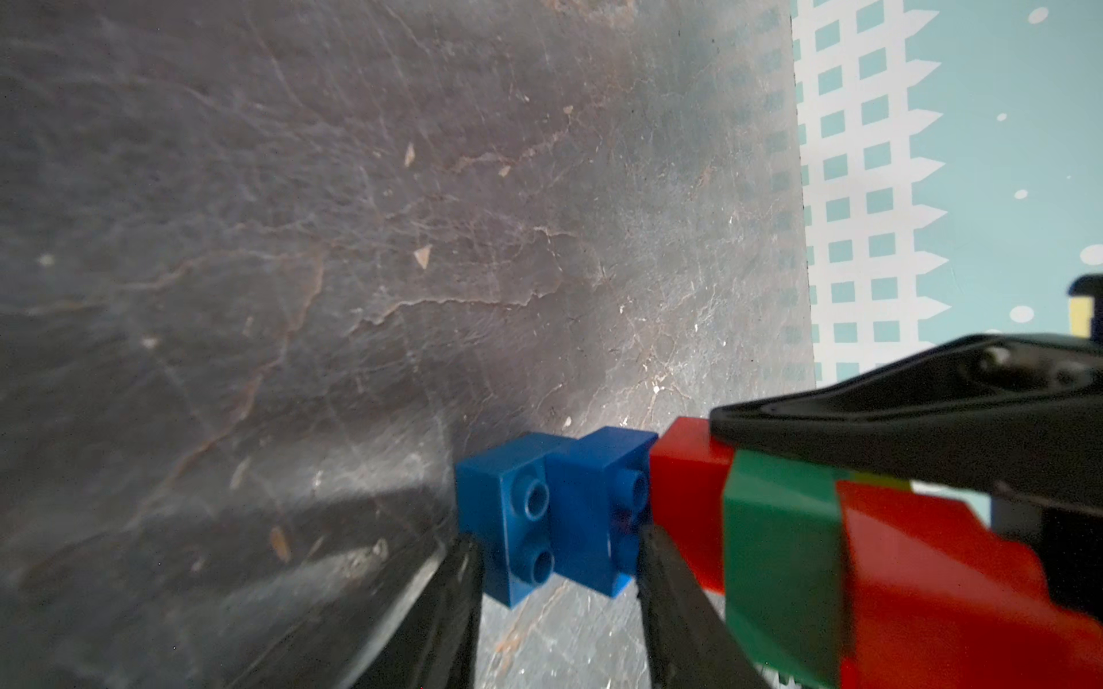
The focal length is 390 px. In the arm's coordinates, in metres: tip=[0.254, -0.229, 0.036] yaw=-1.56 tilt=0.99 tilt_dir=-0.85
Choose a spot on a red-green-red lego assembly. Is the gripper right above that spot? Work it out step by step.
Red-green-red lego assembly: at (955, 618)
Where the gripper would land: (530, 542)
Error right in the image ≈ 0.008 m
Error up in the image ≈ 0.007 m (measured in the arm's xy plane; from this camera angle, the point appears below the landing spot)
Image right, in the arm's axes = (cos(yaw), sin(yaw)) = (cos(-1.56), sin(-1.56)) = (0.011, -1.000)
Image up, in the arm's axes = (-sin(yaw), cos(yaw)) = (1.000, 0.011)
Move = error right · image right + error up · image up = 0.008 · (0.011, -1.000) + 0.007 · (1.000, 0.011) = (0.007, -0.008) m
Goal = tip + move = (0.254, -0.229) + (0.007, -0.008) = (0.261, -0.237) m
Length of the move = √(0.007² + (-0.008)²) = 0.011 m
Lined up (within 0.02 m)? 0.011 < 0.02, so yes
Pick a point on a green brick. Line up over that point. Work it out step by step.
Green brick: at (783, 518)
Where the gripper would land: (530, 542)
Error right in the image ≈ 0.011 m
Error up in the image ≈ 0.015 m
Image right, in the arm's axes = (cos(yaw), sin(yaw)) = (cos(-1.56), sin(-1.56)) = (0.011, -1.000)
Image up, in the arm's axes = (-sin(yaw), cos(yaw)) = (1.000, 0.011)
Move = error right · image right + error up · image up = 0.011 · (0.011, -1.000) + 0.015 · (1.000, 0.011) = (0.015, -0.011) m
Goal = tip + move = (0.254, -0.229) + (0.015, -0.011) = (0.269, -0.240) m
Length of the move = √(0.015² + (-0.011)²) = 0.019 m
Lined up before moving (within 0.02 m)? 0.019 < 0.02, so yes
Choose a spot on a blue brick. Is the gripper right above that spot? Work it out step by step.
Blue brick: at (599, 469)
Where the gripper would land: (530, 542)
Error right in the image ≈ 0.006 m
Error up in the image ≈ 0.019 m
Image right, in the arm's axes = (cos(yaw), sin(yaw)) = (cos(-1.56), sin(-1.56)) = (0.011, -1.000)
Image up, in the arm's axes = (-sin(yaw), cos(yaw)) = (1.000, 0.011)
Move = error right · image right + error up · image up = 0.006 · (0.011, -1.000) + 0.019 · (1.000, 0.011) = (0.019, -0.006) m
Goal = tip + move = (0.254, -0.229) + (0.019, -0.006) = (0.273, -0.235) m
Length of the move = √(0.019² + (-0.006)²) = 0.01992 m
Lined up (within 0.02 m)? 0.01992 < 0.02, so yes
